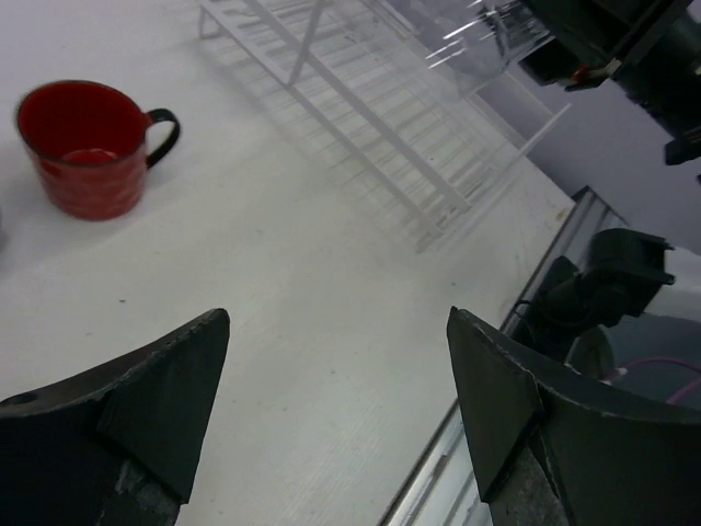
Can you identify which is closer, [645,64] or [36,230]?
[645,64]

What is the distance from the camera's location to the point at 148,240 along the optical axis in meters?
0.396

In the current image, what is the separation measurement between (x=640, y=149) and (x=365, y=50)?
0.453m

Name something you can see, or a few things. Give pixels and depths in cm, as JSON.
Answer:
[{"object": "red mug", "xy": [82, 148], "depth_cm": 39.6}]

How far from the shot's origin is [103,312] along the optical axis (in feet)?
1.158

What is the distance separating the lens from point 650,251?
1.461 feet

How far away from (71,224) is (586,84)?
1.449 feet

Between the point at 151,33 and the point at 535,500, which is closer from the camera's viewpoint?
the point at 535,500

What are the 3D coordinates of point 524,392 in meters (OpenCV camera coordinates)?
(0.035, 0.027, 0.090)

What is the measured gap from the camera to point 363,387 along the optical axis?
0.415 m

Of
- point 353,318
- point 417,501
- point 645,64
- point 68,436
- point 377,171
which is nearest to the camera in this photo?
point 68,436

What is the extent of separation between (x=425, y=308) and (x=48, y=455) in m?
0.439

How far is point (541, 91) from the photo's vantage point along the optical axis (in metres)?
0.685

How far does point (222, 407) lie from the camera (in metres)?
0.357

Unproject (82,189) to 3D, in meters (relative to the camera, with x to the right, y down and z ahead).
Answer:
(-0.220, -0.062, 0.339)

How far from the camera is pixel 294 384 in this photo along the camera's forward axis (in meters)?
0.389

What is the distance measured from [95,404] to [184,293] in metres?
0.325

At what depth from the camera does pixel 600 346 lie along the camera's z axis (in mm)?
567
